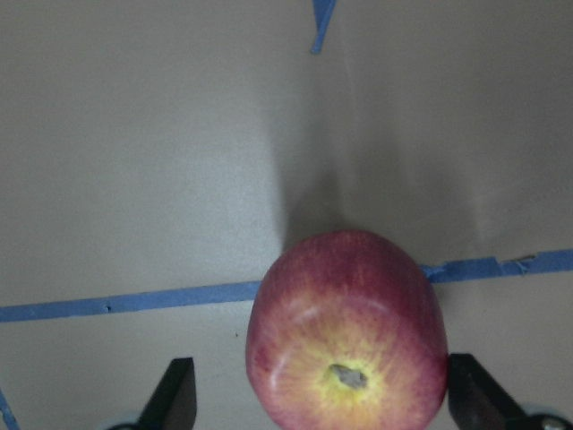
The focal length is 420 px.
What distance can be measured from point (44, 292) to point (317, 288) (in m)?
0.167

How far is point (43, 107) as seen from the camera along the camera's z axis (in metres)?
0.187

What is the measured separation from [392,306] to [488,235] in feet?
0.224

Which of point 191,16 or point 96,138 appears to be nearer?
point 191,16

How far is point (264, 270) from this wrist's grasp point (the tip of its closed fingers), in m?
0.053

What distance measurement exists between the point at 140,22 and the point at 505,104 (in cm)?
14.6

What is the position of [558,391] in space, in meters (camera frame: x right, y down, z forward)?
(0.123, 0.081, 0.189)

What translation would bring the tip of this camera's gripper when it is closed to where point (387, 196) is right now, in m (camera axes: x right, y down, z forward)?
(0.029, -0.065, 0.013)

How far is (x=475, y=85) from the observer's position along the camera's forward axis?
0.505ft

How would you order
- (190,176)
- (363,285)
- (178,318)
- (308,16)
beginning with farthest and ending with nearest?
(178,318), (190,176), (308,16), (363,285)

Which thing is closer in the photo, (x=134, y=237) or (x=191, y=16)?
(x=191, y=16)

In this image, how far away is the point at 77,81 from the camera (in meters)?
0.181

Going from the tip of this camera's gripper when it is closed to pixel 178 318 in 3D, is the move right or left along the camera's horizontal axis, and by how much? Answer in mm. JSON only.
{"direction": "left", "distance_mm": 68}

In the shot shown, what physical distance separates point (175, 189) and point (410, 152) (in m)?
0.103

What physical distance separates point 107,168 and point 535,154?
18.0 centimetres

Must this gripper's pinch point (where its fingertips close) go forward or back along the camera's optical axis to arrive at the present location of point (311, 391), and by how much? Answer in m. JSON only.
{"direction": "back", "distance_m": 0.026}

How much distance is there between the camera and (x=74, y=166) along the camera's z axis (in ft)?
0.638

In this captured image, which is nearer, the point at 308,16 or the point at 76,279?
the point at 308,16

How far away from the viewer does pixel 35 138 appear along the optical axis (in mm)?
193

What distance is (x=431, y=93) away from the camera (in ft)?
0.517

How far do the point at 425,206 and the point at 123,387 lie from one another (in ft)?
0.632

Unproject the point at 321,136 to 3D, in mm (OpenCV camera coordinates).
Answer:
(14, -32, 170)

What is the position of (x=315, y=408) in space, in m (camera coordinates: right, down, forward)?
(0.009, 0.063, 0.135)

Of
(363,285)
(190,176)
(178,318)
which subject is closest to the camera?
(363,285)

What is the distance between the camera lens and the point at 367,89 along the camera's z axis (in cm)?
16.1

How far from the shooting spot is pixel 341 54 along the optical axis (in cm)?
15.9

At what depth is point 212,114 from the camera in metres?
0.175
